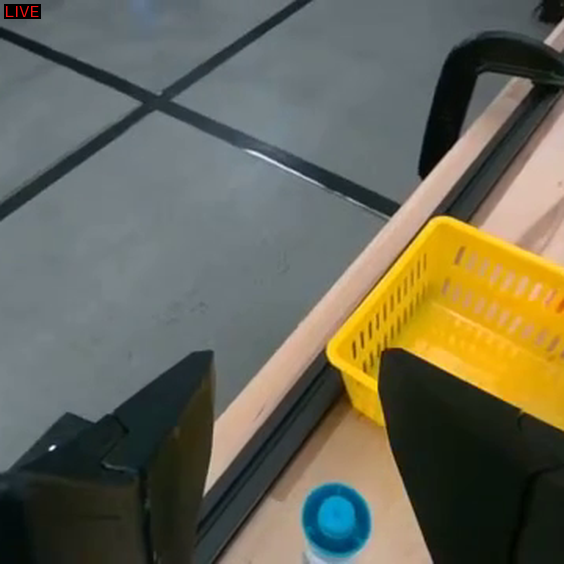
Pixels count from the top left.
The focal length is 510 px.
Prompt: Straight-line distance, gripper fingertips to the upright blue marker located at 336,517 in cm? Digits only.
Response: 4.6

